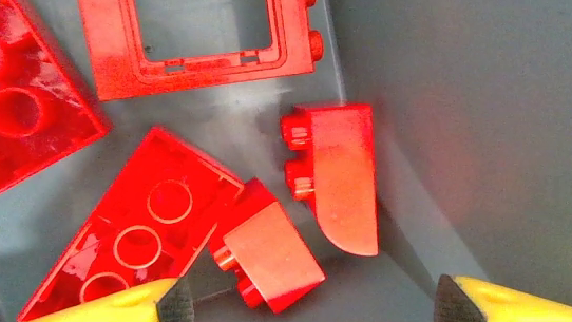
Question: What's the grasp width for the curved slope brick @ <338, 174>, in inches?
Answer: About 1.1 inches.

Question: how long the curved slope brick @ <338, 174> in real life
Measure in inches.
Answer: Probably 1.7 inches.

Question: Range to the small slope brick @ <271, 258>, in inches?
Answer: The small slope brick @ <271, 258> sits about 4.8 inches away.

